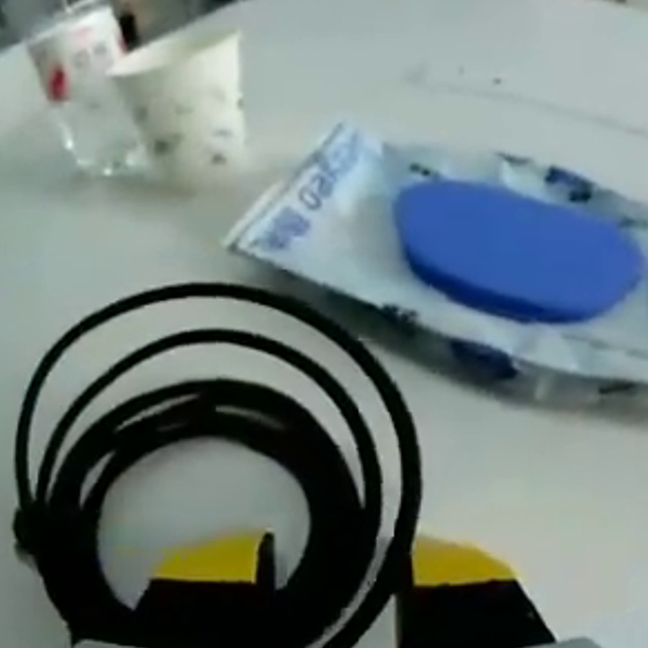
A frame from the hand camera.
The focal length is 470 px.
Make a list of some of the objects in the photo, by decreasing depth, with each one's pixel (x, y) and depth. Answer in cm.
paper cup: [183, 94]; 19.7 cm
blue oval object: [495, 250]; 17.2 cm

